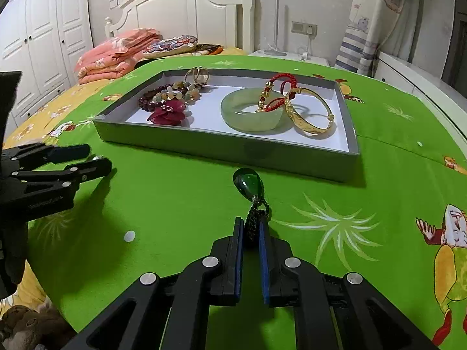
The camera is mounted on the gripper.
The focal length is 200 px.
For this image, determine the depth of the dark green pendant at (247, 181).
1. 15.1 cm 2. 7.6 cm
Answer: 1.
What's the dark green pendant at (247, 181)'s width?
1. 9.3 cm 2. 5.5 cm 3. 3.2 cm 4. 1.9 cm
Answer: 4.
